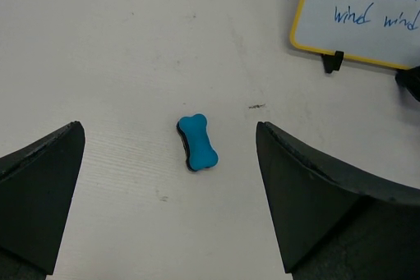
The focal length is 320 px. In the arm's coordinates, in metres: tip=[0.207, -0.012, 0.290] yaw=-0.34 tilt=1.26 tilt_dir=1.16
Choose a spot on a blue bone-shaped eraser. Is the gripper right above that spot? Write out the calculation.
Blue bone-shaped eraser: pixel (197, 142)
Where the gripper would land: (133, 184)
Gap right in the image ≈ 0.077 m
Gap up in the image ≈ 0.053 m
Image right, in the arm's axes = (cos(yaw), sin(yaw)) = (cos(-0.34), sin(-0.34)) = (0.943, -0.333)
Image up, in the arm's axes = (-sin(yaw), cos(yaw)) = (0.333, 0.943)
Move = gap right × image right + gap up × image up = 0.077 × (0.943, -0.333) + 0.053 × (0.333, 0.943) = (0.090, 0.024) m
Target = tip + move = (0.207, -0.012) + (0.090, 0.024) = (0.297, 0.012) m
Length of the move = √(0.090² + 0.024²) = 0.093 m
Lined up (within 0.02 m)? 0.093 ≥ 0.02, so no
